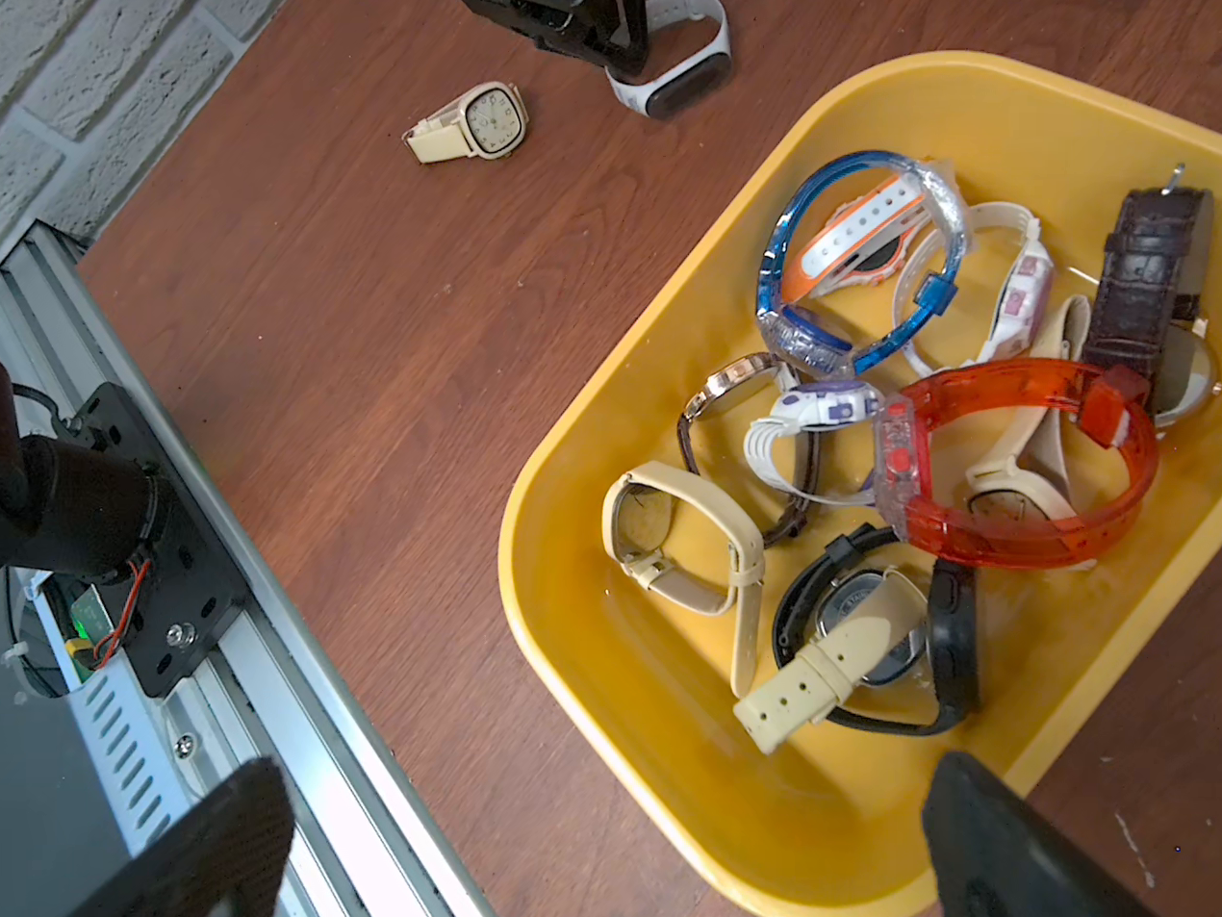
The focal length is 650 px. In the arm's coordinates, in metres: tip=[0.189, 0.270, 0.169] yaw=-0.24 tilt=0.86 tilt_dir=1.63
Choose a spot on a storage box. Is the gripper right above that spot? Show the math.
Storage box: at (918, 73)
Spot straight below the gripper: (755, 729)
Error right in the picture ~ 0.075 m
Error up in the picture ~ 0.199 m
Picture right, in the arm's axes = (cos(yaw), sin(yaw)) = (cos(-0.24), sin(-0.24)) = (0.971, -0.238)
Picture up, in the arm's axes = (-sin(yaw), cos(yaw)) = (0.238, 0.971)
Move = error right * picture right + error up * picture up = 0.075 * (0.971, -0.238) + 0.199 * (0.238, 0.971) = (0.120, 0.175) m
New position = tip + move = (0.189, 0.270) + (0.120, 0.175) = (0.309, 0.445) m
Length of the move = sqrt(0.120**2 + 0.175**2) = 0.212 m
Lined up (within 0.02 m)? 0.212 >= 0.02, so no
